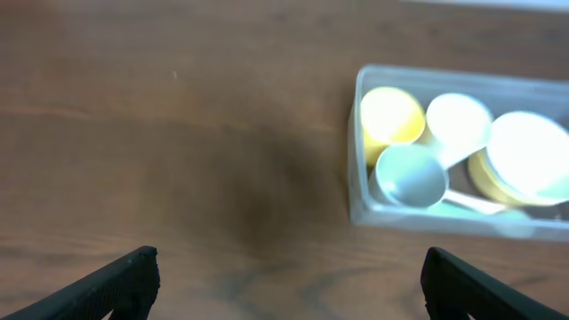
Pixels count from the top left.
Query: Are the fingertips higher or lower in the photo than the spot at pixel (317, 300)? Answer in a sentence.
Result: The fingertips are higher in the photo.
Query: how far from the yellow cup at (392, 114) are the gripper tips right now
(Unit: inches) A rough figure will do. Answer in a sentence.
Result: From the end effector fingertips to the yellow cup at (392, 114) it is 12 in.
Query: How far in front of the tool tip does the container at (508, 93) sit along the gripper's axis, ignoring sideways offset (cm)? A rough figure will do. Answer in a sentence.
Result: The approach-axis offset between the TCP and the container at (508, 93) is 30 cm.
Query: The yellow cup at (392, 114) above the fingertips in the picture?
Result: Yes.
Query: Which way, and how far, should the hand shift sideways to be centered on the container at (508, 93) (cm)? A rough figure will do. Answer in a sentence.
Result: Measured left/right from the fingertips, the container at (508, 93) sits 29 cm to the right.
